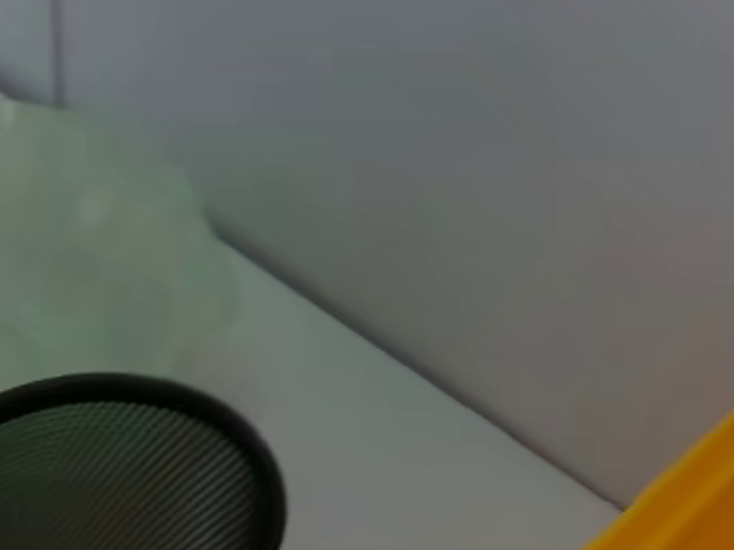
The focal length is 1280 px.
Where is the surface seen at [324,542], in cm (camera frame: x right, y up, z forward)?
(-1.3, -8.7, 41.9)

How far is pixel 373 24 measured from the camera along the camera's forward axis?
43.6cm

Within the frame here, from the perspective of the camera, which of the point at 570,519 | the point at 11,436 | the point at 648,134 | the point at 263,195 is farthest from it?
the point at 263,195

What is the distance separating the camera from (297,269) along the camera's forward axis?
0.518m

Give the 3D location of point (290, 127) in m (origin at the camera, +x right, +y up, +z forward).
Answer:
(-0.029, 0.056, 0.487)

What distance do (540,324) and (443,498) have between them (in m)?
0.068

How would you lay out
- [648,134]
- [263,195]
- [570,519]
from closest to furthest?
[648,134] → [570,519] → [263,195]

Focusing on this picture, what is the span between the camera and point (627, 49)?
37.1cm

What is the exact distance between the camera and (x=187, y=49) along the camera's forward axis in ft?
1.678

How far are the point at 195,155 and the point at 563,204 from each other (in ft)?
0.604

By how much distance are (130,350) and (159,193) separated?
0.062 metres

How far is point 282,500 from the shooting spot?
0.297 m

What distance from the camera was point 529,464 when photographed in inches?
18.00

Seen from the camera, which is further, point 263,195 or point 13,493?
point 263,195

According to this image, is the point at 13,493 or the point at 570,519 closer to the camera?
the point at 13,493

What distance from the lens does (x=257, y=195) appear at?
0.518m

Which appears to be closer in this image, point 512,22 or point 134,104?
point 512,22

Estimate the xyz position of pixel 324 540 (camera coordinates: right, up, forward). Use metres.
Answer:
(-0.014, -0.086, 0.420)

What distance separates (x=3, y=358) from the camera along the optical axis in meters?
0.464

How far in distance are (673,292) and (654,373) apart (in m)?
0.033

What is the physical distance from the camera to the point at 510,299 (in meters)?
0.444

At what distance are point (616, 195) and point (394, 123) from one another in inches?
3.56

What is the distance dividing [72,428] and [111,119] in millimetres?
274
